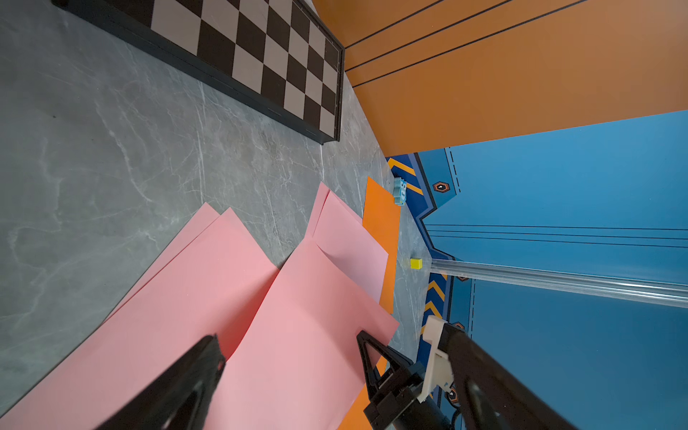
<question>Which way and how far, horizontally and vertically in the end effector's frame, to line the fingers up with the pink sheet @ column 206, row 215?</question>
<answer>left by 5.7 in / down by 1.5 in</answer>
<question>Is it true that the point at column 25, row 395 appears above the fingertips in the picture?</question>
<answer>no</answer>
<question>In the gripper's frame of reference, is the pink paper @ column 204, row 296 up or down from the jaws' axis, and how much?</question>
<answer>down by 4.3 in</answer>
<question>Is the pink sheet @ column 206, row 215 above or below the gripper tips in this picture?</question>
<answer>above</answer>
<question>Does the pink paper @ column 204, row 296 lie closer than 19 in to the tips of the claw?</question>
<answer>yes</answer>
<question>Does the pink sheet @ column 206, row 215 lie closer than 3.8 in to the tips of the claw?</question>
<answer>no</answer>
